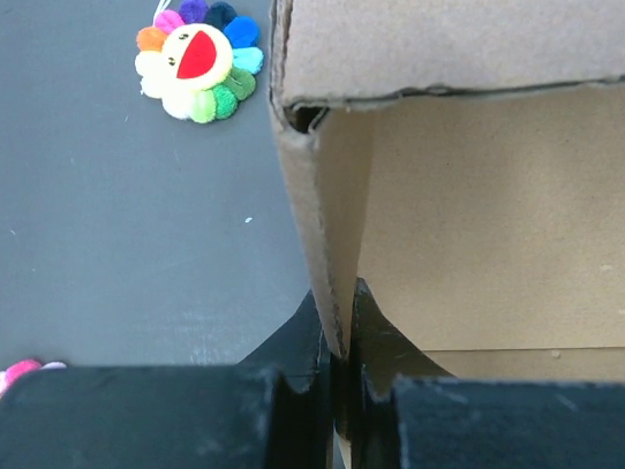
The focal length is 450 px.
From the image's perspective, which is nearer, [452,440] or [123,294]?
[452,440]

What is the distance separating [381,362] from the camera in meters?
0.080

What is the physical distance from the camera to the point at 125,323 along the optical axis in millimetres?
250

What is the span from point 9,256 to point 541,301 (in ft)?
0.946

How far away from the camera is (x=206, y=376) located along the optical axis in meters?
0.035

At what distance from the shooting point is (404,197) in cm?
16.7

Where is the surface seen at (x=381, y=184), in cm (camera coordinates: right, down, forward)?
(2.5, -1.8, 16.4)

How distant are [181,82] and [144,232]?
8.6 centimetres

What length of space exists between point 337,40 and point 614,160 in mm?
139

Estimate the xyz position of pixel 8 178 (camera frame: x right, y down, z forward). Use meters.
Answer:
(-0.183, -0.034, 0.280)

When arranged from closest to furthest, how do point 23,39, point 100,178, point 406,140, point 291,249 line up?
point 406,140
point 291,249
point 100,178
point 23,39

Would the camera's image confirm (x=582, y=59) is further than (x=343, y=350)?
No

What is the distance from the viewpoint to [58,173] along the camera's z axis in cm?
27.5

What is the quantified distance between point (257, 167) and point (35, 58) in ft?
0.552

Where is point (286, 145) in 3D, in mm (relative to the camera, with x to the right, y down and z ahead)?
(-3, -11, 57)

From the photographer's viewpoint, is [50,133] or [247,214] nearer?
[247,214]

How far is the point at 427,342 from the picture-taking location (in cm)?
21.6

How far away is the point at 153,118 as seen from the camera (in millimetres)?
270

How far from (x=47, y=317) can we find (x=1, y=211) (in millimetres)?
73

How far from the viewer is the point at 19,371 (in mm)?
245

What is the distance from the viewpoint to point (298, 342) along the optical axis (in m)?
0.092

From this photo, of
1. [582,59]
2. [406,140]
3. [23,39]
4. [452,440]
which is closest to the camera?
[452,440]

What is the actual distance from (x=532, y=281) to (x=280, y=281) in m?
0.123
